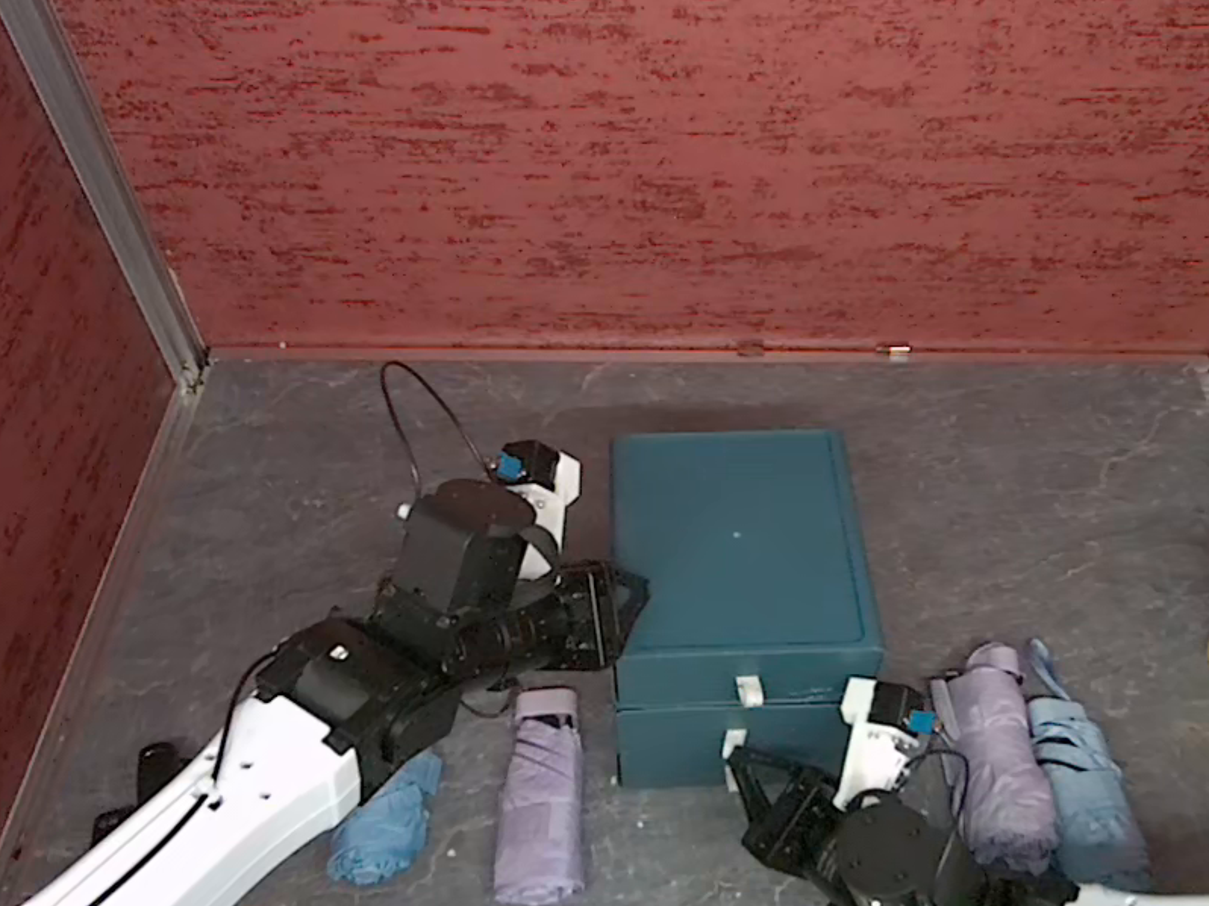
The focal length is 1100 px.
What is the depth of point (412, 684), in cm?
55.0
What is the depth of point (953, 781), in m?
0.910
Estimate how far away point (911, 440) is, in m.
1.163
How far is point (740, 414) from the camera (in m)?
1.187
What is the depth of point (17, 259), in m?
0.952
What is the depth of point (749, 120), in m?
1.033
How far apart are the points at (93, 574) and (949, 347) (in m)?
0.949
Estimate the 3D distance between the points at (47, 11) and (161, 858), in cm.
80.2
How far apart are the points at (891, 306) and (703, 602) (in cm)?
56.7
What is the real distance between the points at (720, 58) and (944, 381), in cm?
44.6
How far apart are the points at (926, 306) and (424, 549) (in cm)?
79.3
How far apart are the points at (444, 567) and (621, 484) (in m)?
0.278
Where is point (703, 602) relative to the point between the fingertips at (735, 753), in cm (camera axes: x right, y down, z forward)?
-2.5, -11.6, -3.6
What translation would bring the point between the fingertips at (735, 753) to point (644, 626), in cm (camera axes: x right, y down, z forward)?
-6.6, -10.1, -4.9
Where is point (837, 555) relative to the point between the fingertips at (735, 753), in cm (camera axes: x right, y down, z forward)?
7.4, -14.7, -0.4
